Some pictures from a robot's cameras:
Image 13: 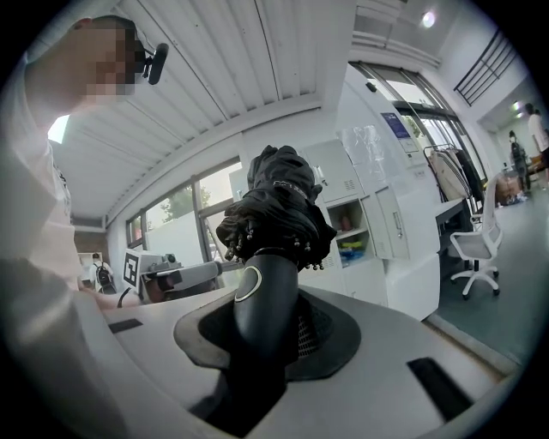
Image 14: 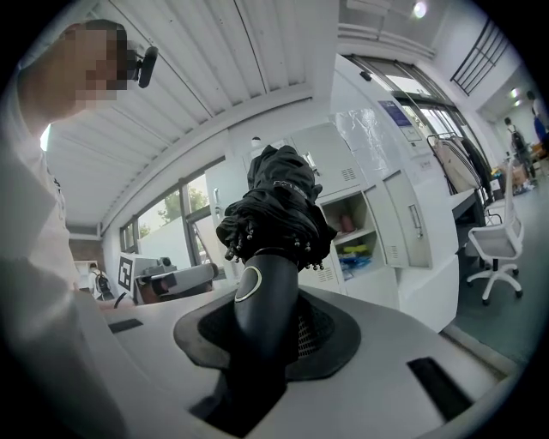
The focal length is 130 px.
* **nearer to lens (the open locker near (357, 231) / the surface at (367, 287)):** surface at (367, 287)
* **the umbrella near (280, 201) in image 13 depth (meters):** 0.108
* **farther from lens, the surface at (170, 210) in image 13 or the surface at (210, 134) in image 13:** surface at (170, 210) in image 13
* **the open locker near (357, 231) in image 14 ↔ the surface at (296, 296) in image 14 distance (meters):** 0.780
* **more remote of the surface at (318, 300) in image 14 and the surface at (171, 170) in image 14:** surface at (171, 170) in image 14
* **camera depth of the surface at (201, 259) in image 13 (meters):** 1.726
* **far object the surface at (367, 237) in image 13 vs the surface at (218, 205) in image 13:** surface at (218, 205) in image 13
